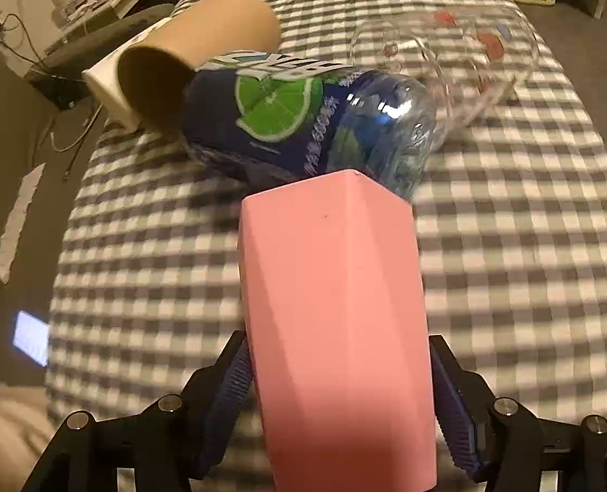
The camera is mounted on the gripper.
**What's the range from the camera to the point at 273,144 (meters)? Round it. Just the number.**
0.13

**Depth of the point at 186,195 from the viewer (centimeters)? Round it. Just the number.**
20

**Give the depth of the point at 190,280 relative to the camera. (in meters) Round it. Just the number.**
0.18

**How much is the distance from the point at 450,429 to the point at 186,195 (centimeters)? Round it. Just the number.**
19

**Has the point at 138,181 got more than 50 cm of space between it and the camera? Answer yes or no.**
no

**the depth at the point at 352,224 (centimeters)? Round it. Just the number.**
9

